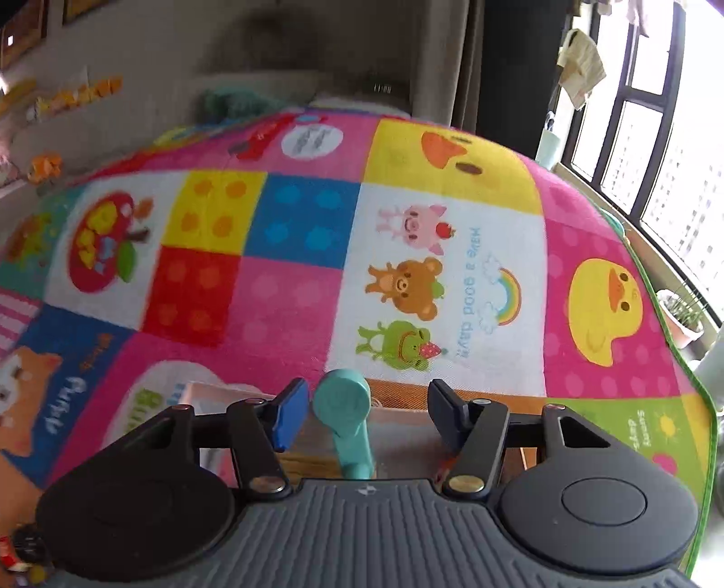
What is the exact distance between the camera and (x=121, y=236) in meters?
0.30

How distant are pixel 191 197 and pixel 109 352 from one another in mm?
183

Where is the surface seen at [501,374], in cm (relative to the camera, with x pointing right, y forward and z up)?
(12.0, 28.1, -6.1)

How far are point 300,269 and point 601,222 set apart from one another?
356 mm

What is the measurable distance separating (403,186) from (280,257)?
0.14 m

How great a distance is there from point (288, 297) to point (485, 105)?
27.27 inches

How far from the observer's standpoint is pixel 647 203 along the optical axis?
66.26 inches

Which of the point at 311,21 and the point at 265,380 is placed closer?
the point at 265,380

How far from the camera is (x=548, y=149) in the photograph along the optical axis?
1.02m

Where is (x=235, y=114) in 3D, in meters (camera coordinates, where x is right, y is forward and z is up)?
(-0.338, 0.716, 0.493)

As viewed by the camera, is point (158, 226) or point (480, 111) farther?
point (480, 111)

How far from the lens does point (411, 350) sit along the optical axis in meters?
0.29

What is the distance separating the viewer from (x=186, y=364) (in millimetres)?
261

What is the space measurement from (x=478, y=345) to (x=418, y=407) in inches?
3.26

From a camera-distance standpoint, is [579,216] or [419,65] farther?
[419,65]

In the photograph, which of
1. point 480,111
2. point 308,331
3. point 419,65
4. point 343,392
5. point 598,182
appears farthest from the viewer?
point 598,182

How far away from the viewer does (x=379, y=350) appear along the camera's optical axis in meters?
0.29

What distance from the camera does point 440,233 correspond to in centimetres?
31.1

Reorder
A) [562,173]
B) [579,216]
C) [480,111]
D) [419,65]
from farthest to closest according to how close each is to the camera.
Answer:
[562,173], [480,111], [419,65], [579,216]

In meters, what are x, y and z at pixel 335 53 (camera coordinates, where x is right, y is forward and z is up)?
(-0.105, 0.867, 0.821)

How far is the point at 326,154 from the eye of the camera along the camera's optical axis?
13.37 inches

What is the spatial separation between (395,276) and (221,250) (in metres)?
0.17

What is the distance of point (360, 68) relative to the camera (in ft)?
2.93
